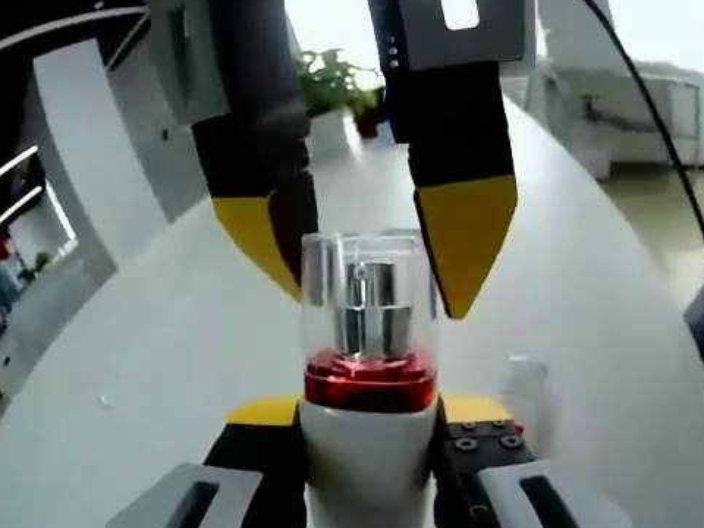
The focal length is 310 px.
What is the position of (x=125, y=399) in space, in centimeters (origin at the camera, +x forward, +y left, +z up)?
(27.2, 27.1, -16.2)

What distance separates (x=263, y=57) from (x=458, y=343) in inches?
8.40

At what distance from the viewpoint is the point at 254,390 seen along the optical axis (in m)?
0.239

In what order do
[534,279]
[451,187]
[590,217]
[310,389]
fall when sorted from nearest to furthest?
[451,187]
[310,389]
[534,279]
[590,217]

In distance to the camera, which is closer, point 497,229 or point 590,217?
point 497,229

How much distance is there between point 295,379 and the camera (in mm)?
238

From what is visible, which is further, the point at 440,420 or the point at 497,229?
the point at 440,420

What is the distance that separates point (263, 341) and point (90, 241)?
100.22 inches

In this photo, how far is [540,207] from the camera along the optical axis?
319 mm

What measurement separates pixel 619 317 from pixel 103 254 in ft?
9.142

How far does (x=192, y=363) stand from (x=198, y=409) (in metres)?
0.072

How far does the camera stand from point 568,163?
38.7cm

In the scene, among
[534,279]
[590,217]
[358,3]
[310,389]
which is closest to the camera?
[310,389]

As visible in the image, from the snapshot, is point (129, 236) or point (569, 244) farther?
point (129, 236)

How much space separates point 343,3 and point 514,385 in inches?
94.28

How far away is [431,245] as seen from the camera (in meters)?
0.067

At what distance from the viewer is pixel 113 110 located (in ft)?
5.793

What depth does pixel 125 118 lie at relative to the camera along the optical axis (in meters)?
2.233

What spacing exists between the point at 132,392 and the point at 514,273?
0.433 m

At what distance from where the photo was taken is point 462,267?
0.228 ft

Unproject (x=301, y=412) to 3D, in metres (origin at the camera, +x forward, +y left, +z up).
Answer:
(0.082, 0.015, -0.043)

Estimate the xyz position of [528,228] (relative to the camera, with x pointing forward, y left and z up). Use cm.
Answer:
(29.6, -19.0, 3.9)

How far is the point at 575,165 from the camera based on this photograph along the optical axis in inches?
14.79
